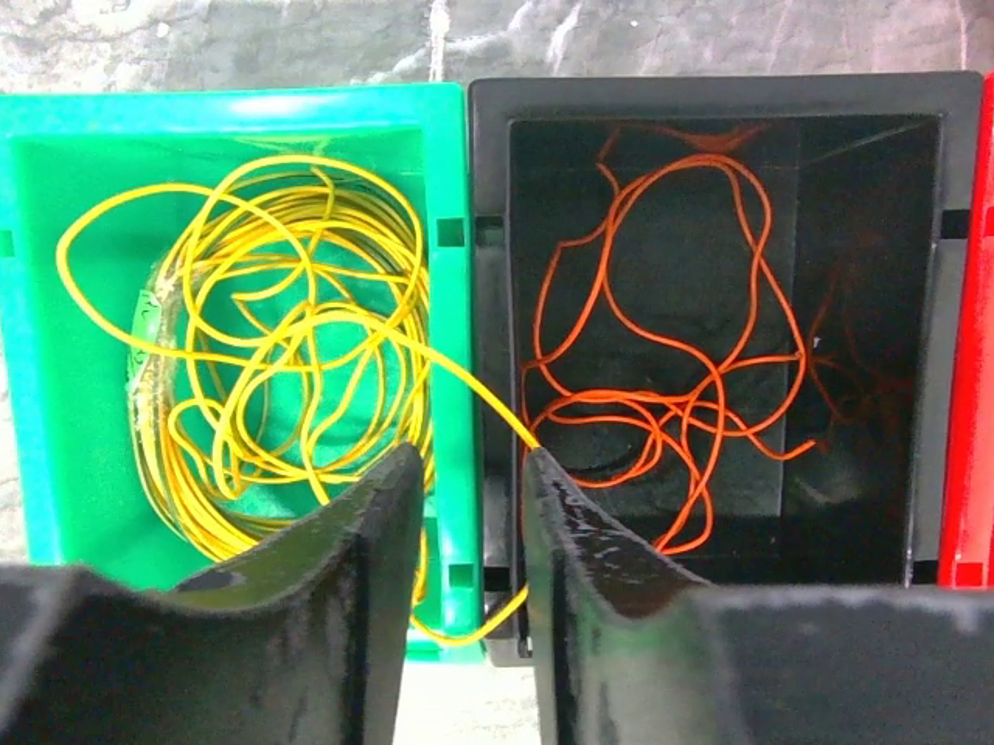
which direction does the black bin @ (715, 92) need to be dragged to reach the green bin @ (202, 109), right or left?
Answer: left
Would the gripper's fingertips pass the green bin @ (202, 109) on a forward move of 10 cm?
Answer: Yes.
